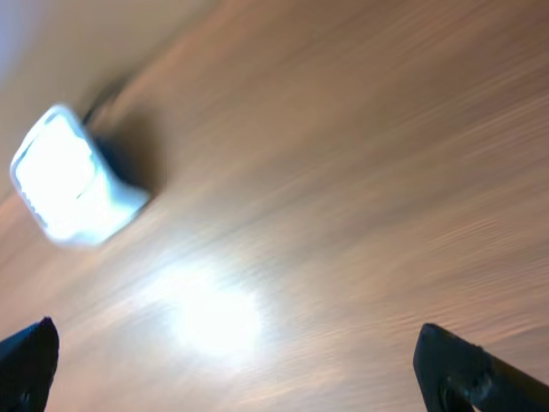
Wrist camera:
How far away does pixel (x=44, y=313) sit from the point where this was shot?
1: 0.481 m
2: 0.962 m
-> 1
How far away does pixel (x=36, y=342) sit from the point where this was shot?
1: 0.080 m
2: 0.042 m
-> 1
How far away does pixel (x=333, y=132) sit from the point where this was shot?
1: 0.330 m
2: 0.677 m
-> 1
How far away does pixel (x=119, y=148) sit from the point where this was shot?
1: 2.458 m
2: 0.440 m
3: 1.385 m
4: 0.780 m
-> 2
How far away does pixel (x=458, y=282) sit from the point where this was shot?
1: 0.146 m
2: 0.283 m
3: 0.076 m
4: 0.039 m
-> 2
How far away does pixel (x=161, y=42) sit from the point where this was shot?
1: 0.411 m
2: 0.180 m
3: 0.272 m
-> 1
